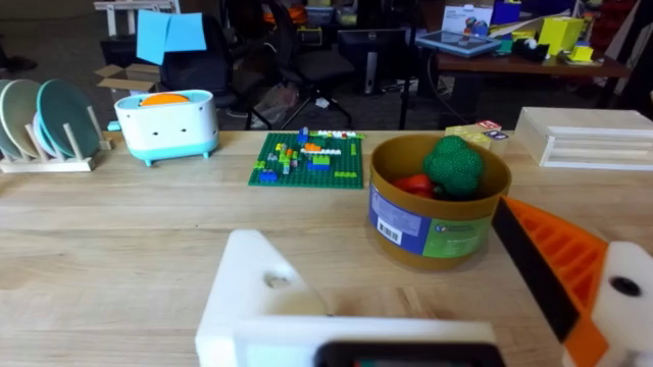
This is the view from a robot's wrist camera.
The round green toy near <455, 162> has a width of six centimetres.
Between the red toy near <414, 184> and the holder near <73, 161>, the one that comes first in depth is the red toy.
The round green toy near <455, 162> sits thirty-nine centimetres from the camera.
